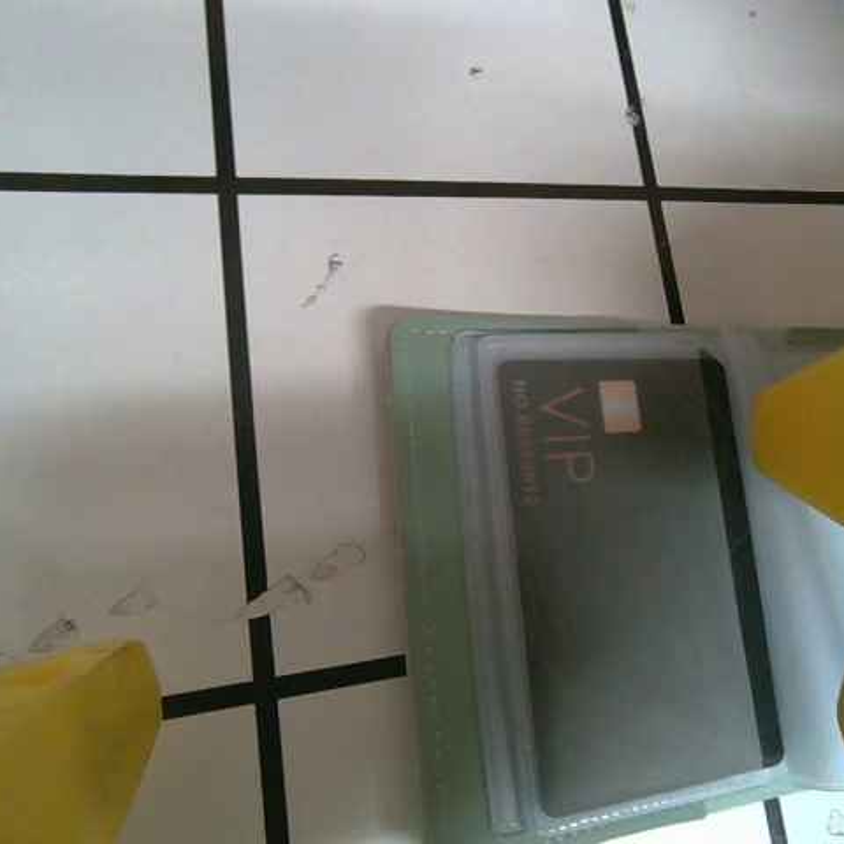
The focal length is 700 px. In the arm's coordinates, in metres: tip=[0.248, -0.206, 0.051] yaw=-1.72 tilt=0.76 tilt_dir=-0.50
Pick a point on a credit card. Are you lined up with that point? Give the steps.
Credit card: at (651, 684)
Where the gripper would land, going straight down: (436, 658)
Error right in the image ~ 0.043 m
Error up in the image ~ -0.007 m
Image right, in the arm's axes = (cos(yaw), sin(yaw)) = (cos(-1.72), sin(-1.72)) = (-0.149, -0.989)
Image up, in the arm's axes = (-sin(yaw), cos(yaw)) = (0.989, -0.149)
Move = error right * image right + error up * image up = 0.043 * (-0.149, -0.989) + (-0.007) * (0.989, -0.149) = (-0.013, -0.041) m
New position = tip + move = (0.248, -0.206) + (-0.013, -0.041) = (0.235, -0.247) m
Distance to move = sqrt((-0.013)**2 + (-0.041)**2) = 0.043 m
Lined up (within 0.02 m)? 0.043 >= 0.02, so no
